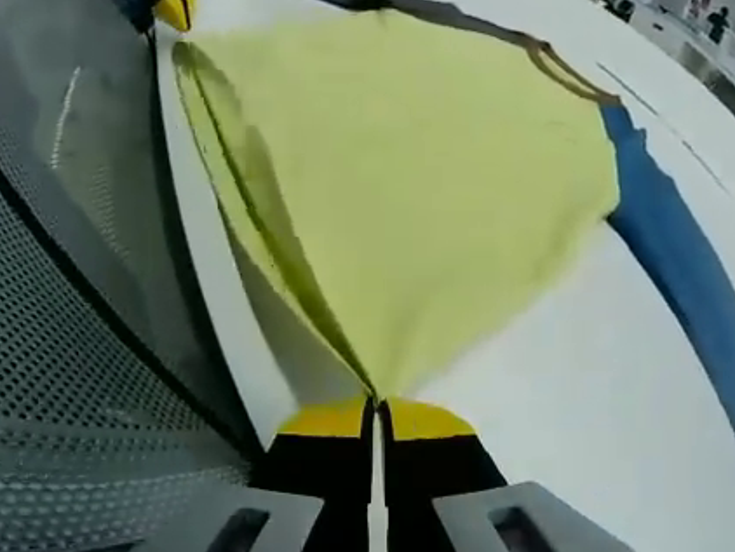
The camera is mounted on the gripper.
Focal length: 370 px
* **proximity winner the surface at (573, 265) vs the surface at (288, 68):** the surface at (573, 265)
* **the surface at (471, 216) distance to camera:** 21.0 centimetres
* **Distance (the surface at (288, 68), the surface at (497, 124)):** 18.2 centimetres
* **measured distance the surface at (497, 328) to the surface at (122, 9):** 45.1 centimetres
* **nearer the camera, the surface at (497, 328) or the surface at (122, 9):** the surface at (497, 328)
